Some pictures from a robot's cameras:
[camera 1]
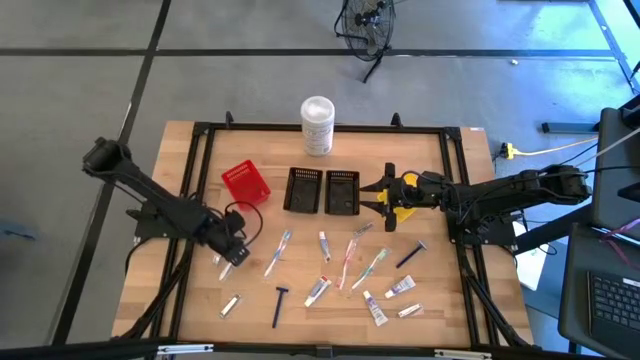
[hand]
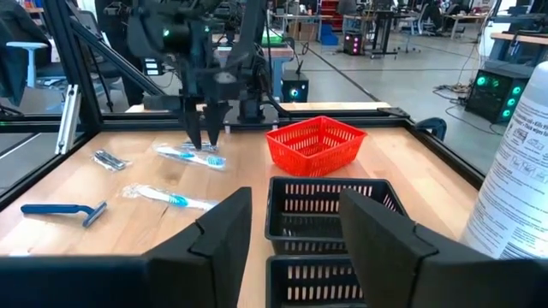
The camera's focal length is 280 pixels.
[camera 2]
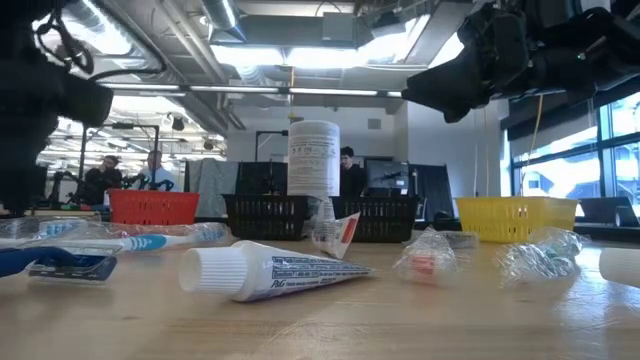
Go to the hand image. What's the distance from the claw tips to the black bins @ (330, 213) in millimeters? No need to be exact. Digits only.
286
